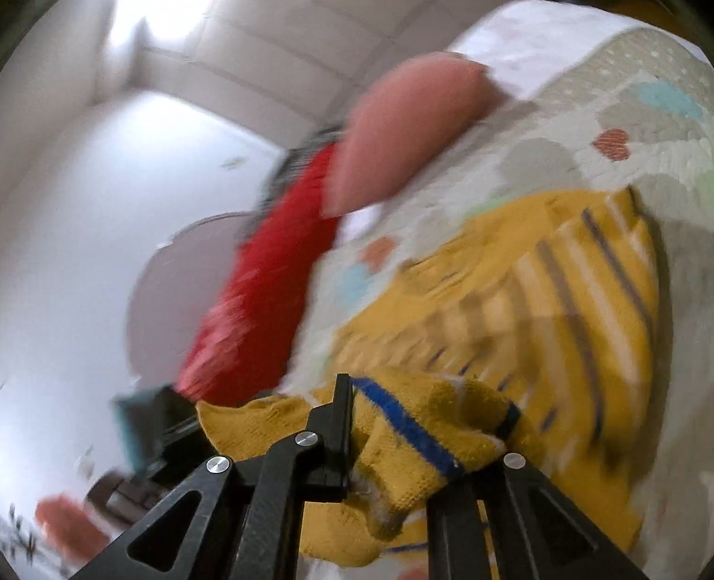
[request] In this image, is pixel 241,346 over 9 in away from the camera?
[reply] Yes
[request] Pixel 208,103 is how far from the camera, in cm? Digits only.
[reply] 181.7
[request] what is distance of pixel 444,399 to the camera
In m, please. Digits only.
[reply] 0.080
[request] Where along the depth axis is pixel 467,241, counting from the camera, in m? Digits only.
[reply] 0.289
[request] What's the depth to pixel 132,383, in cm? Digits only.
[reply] 104.6
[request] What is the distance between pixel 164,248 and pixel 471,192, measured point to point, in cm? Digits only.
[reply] 163.9
